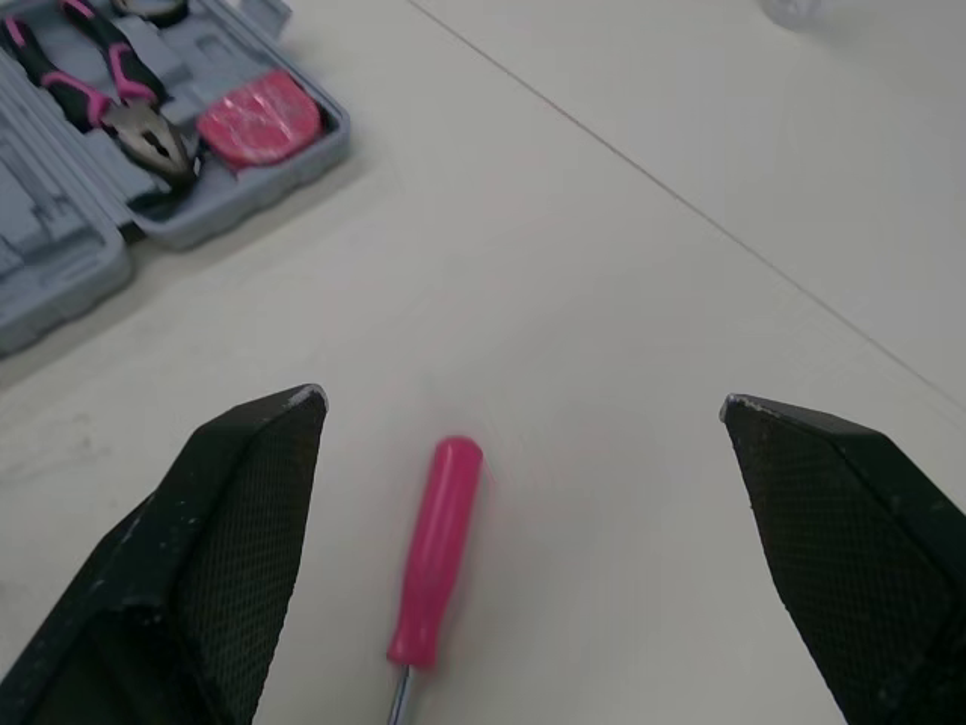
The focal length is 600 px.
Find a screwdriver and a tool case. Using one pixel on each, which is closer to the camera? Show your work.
Screwdriver: at (438, 544), depth: about 21.6 cm
Tool case: at (71, 189), depth: about 27.4 cm
Compare the depths: 21.6 < 27.4
Answer: screwdriver
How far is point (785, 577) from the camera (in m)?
0.08
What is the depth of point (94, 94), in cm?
30.2
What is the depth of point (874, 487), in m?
0.07
